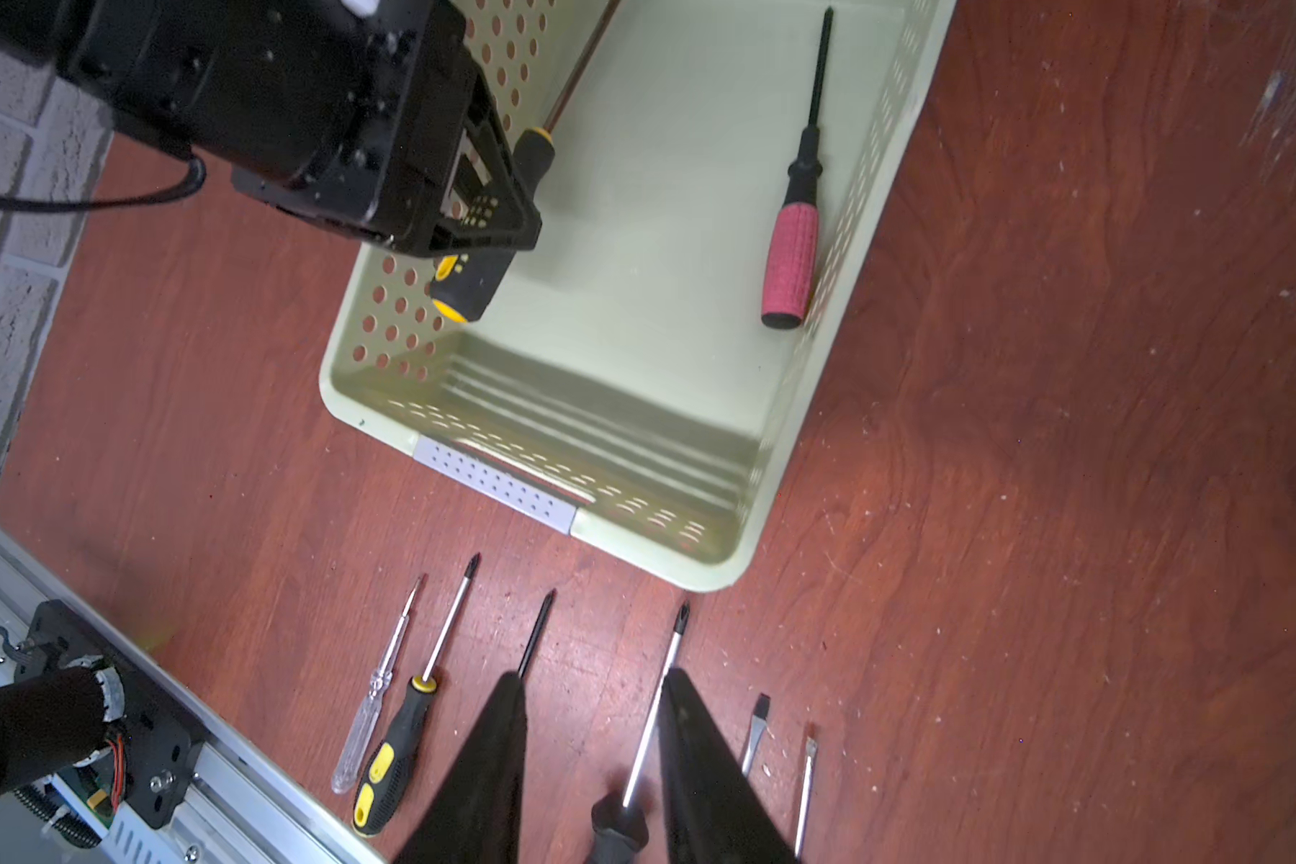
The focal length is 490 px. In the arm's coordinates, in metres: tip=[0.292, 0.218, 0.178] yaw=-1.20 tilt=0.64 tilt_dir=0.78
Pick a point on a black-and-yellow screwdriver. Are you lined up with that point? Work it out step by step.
Black-and-yellow screwdriver: pixel (471, 289)
Where the gripper would land, going straight down: (697, 570)
Offset right in the image: about -0.102 m
Offset up in the image: about 0.131 m
Image right, in the arm's axes = (cos(yaw), sin(yaw)) = (cos(-1.20), sin(-1.20)) = (0.362, -0.932)
Image up, in the arm's axes = (-sin(yaw), cos(yaw)) = (0.932, 0.362)
Move = offset right * image right + offset up * image up = -0.102 * (0.362, -0.932) + 0.131 * (0.932, 0.362) = (0.085, 0.142) m
New position = tip + move = (0.292, 0.218) + (0.085, 0.142) = (0.377, 0.360) m
Distance to move = sqrt(0.085^2 + 0.142^2) = 0.165 m
Lined up (within 0.02 m)? 0.165 >= 0.02, so no
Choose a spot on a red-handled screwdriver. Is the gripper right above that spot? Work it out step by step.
Red-handled screwdriver: pixel (790, 261)
Where the gripper would land, going straight down: (697, 570)
Offset right in the image: about 0.049 m
Offset up in the image: about 0.142 m
Image right, in the arm's axes = (cos(yaw), sin(yaw)) = (cos(-1.20), sin(-1.20)) = (0.362, -0.932)
Image up, in the arm's axes = (-sin(yaw), cos(yaw)) = (0.932, 0.362)
Move = offset right * image right + offset up * image up = 0.049 * (0.362, -0.932) + 0.142 * (0.932, 0.362) = (0.150, 0.006) m
New position = tip + move = (0.292, 0.218) + (0.150, 0.006) = (0.442, 0.224) m
Distance to move = sqrt(0.150^2 + 0.006^2) = 0.150 m
Lined up (within 0.02 m)? 0.150 >= 0.02, so no
